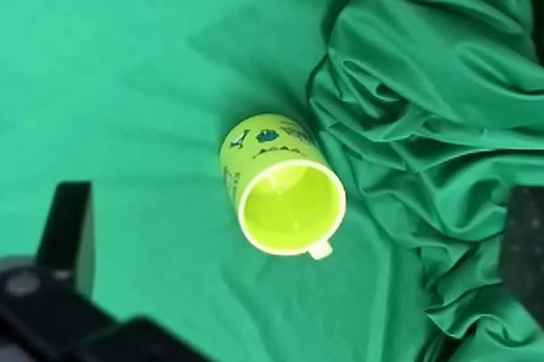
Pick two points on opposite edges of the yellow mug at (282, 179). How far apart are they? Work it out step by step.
Physical size: about 12.1 cm
Endpoints: (261, 115), (307, 252)
Size in the image = sqrt((307 - 261)^2 + (252 - 115)^2) = 145 px
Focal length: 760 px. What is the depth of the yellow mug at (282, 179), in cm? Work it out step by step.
Distance = focal length * physical size / size in the image = 760 * 12.1 / 145 = 63.4 cm
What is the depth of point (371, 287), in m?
0.757
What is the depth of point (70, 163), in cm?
66.8
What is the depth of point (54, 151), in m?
0.661
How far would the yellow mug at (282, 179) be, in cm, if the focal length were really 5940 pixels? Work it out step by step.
Distance = focal length * physical size / size in the image = 5940 * 12.1 / 145 = 495.7 cm
